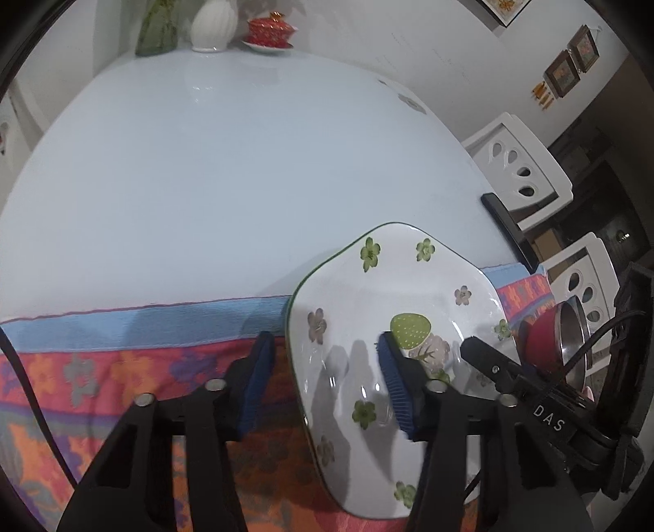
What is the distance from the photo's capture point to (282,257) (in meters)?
0.162

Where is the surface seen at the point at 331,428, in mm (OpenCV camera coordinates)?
(3, 72, 101)

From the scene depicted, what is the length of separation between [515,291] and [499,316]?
138 mm

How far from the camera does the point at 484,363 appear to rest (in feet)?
0.442

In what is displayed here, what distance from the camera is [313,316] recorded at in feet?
0.391

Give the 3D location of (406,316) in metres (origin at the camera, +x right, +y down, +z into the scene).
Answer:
(0.058, 0.031, 0.169)

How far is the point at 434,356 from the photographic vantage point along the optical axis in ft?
0.532

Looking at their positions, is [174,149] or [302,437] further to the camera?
[174,149]

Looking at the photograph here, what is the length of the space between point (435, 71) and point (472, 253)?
2.229 ft

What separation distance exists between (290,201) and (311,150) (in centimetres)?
8.2

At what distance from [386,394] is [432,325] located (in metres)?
0.066

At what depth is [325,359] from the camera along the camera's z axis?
124mm

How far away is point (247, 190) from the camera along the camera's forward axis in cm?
18.0

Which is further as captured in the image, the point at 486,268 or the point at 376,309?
the point at 486,268

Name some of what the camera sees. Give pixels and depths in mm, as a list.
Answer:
- plate (368, 319): 154 mm

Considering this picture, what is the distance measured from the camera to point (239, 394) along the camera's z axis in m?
0.073

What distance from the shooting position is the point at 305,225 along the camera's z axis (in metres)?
0.184

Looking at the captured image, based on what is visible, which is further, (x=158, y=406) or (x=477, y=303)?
(x=477, y=303)
